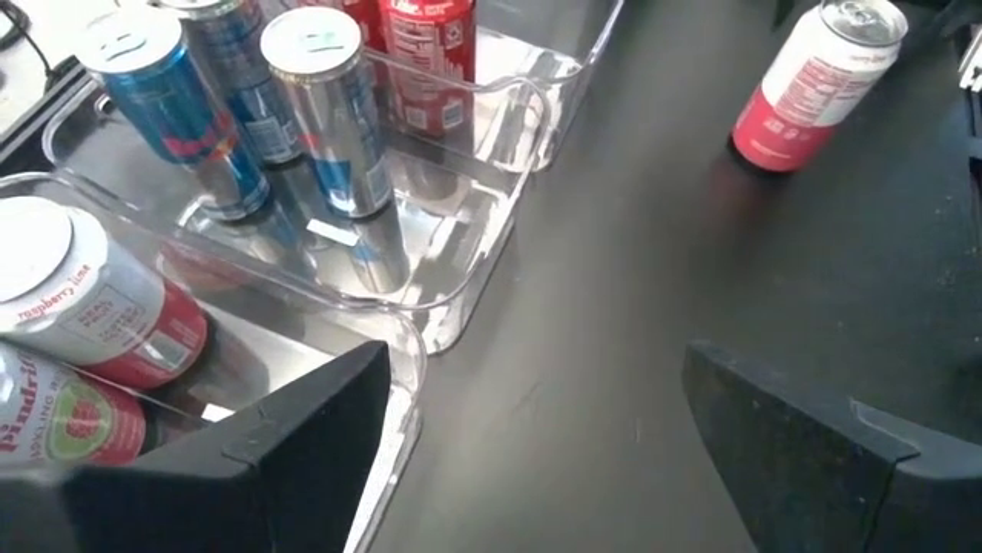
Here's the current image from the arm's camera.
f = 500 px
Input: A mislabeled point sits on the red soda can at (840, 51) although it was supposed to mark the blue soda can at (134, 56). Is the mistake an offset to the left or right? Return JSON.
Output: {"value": "right"}
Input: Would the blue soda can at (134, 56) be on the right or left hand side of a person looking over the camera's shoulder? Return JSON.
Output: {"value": "left"}
